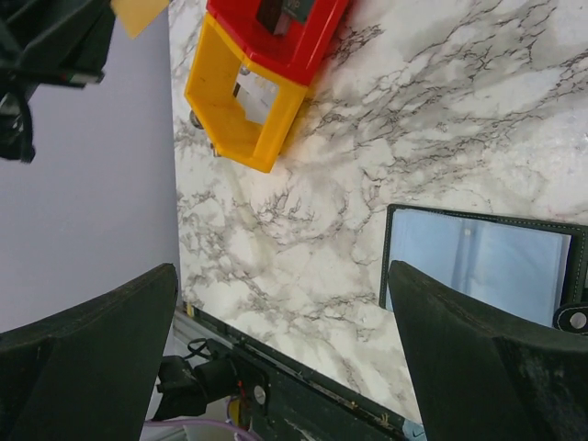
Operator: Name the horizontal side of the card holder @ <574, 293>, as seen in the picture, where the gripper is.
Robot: left
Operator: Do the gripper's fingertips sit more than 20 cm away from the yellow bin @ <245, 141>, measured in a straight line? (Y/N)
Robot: Y
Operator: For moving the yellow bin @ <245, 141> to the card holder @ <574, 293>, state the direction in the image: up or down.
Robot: down
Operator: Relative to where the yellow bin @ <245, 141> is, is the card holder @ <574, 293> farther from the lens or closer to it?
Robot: closer
